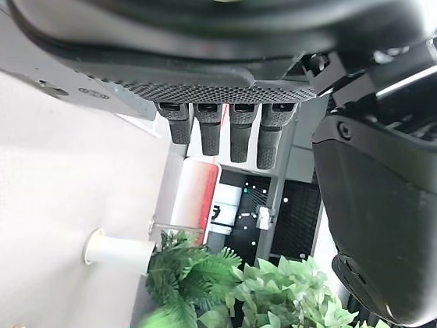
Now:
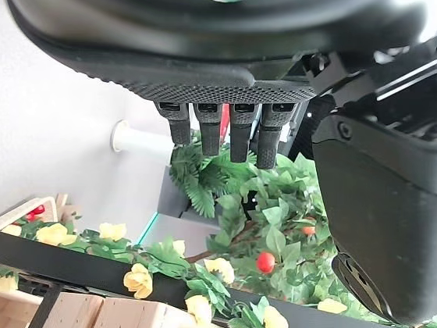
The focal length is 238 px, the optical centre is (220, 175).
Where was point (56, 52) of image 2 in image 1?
on the gripper
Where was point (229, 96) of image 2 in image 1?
on the gripper
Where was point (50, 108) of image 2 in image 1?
[22, 231]
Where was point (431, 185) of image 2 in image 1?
on the gripper
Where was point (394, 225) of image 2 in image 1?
on the gripper
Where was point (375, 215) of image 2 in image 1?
on the gripper
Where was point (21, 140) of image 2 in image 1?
out of view
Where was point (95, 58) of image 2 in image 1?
on the gripper
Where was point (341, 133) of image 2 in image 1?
on the gripper
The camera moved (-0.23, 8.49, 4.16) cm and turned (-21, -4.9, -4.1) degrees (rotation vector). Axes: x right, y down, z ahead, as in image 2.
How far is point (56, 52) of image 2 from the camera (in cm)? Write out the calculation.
Match in image 1: it moves with the camera, so can't triangulate
Depth ≈ 5.8 cm
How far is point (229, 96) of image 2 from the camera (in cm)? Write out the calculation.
Match in image 1: it moves with the camera, so can't triangulate
Depth ≈ 8.7 cm
